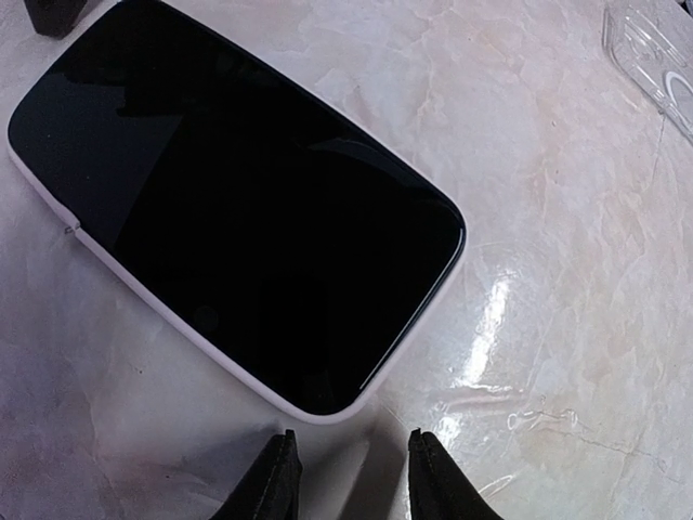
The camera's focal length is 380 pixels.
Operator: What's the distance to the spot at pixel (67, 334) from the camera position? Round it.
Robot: 4 inches.
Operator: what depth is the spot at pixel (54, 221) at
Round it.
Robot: 4 inches.
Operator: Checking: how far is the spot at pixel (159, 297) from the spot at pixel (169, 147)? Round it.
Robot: 2 inches.
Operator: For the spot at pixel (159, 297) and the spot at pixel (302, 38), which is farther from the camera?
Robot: The spot at pixel (302, 38).
